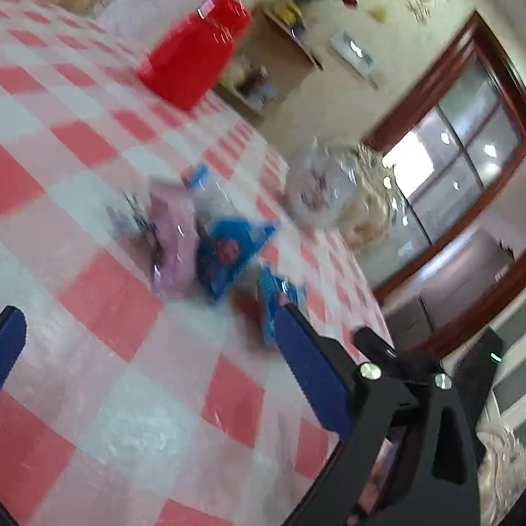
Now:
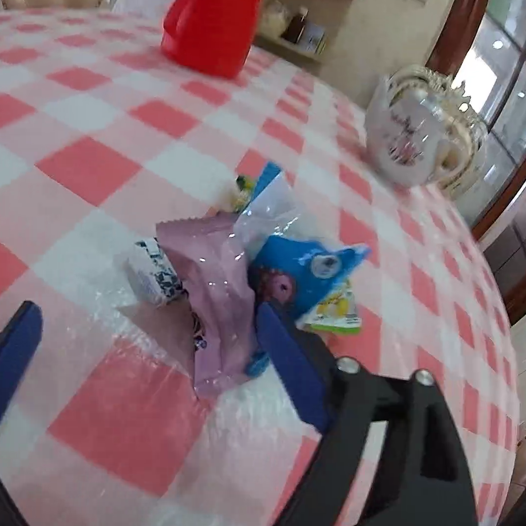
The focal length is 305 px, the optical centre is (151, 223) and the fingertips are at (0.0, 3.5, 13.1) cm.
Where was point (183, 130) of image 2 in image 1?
[146, 138]
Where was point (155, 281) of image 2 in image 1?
[133, 219]
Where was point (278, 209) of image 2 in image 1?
[216, 193]
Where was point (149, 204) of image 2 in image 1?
[122, 177]
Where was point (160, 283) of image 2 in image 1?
[135, 220]
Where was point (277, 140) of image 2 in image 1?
[211, 165]
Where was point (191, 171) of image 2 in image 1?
[150, 166]
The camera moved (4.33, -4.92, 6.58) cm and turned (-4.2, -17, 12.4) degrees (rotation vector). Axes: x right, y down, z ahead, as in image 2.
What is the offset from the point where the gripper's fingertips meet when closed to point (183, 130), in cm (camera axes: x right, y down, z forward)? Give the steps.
Same point in image 1: (146, 138)
Lens distortion: small
With the camera's turn undone = (146, 138) rotated by (4.2, 17, -12.4) degrees = (217, 103)
Disparity in x = 217 - 183 = 34 px
Pixels from centre = 217 - 151 = 66 px
Depth = (focal length * move right - pixels from centre * move ahead) / disparity = (305 * 4.33 - 66 * 6.58) / 34 = (1320.65 - 434.28) / 34 = 886.37 / 34 = 26.1 cm
Right of the camera: about 2.9 cm
Down from the camera: about -8.2 cm
Offset = (right, down, depth) - fingertips = (2.9, -8.2, 26.1) - (0.0, 3.5, 13.1) = (2.9, -11.7, 13.0) cm
Between the fingers? no
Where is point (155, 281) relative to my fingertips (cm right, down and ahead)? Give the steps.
Same point in image 1: (133, 219)
Lens distortion: small
With the camera's turn undone = (133, 219) rotated by (4.2, 17, -12.4) degrees = (221, 190)
Disparity in y = 190 - 281 = -91 px
Pixels from centre = 190 - 223 = -33 px
Depth = (focal length * move down - pixels from centre * move ahead) / disparity = (305 * (-4.92) - (-33) * 6.58) / (-91) = (-1500.6 - (-217.14)) / (-91) = -1283.46 / (-91) = 14.1 cm
Right of the camera = (x - centre x) * depth / focal length = (155 - 151) * 14.1 / 305 = 0.2 cm
Down from the camera = (y - centre y) * depth / focal length = (281 - 223) * 14.1 / 305 = 2.7 cm
Offset = (right, down, depth) - fingertips = (0.2, 2.7, 14.1) - (0.0, 3.5, 13.1) = (0.2, -0.8, 1.0) cm
Between the fingers? maybe
